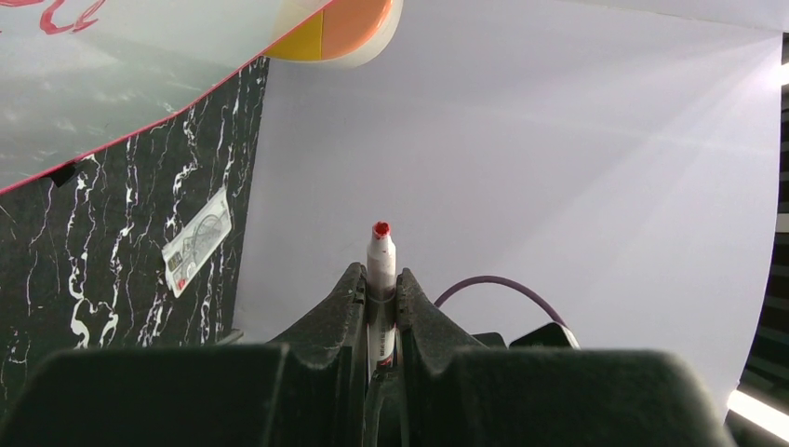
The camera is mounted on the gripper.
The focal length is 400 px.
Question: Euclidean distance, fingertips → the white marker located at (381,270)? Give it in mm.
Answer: Approximately 37 millimeters

